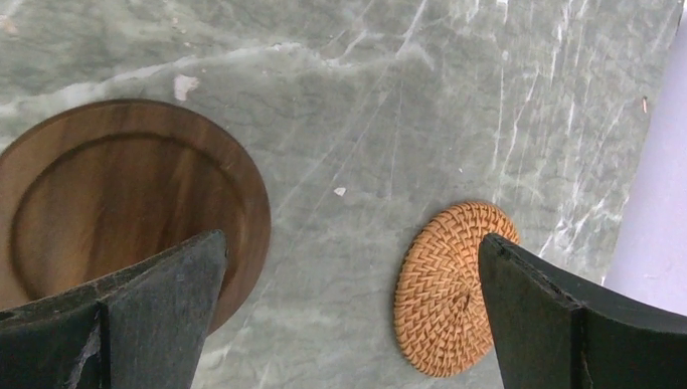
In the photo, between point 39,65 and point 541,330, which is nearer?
point 541,330

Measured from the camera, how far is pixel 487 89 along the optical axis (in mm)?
234

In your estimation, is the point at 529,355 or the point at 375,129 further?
the point at 375,129

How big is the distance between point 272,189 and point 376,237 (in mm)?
59

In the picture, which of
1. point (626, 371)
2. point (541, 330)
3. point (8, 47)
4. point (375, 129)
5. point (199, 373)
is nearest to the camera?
point (626, 371)

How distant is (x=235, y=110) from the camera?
0.540 ft

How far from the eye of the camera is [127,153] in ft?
0.468

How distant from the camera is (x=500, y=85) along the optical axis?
238mm

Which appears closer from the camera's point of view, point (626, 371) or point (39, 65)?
point (626, 371)

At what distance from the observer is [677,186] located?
36.0cm

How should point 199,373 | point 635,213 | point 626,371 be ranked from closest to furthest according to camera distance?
point 626,371, point 199,373, point 635,213

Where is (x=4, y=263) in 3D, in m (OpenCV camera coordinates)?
(-0.099, 0.020, 0.132)

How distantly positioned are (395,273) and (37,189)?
0.493 ft

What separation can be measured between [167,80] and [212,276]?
0.068 metres

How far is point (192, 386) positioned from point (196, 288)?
66 mm

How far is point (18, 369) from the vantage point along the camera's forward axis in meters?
0.065

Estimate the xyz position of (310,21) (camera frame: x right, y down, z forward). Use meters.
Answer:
(-0.013, -0.069, 0.174)

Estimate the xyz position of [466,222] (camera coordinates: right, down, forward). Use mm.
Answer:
(66, 15, 231)

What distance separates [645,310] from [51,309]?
10.9 cm

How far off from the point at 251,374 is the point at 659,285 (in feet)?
1.143

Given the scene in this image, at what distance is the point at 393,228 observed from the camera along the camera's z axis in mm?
213

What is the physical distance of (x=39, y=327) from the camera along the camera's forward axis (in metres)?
0.070

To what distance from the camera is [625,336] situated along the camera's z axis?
0.062 meters
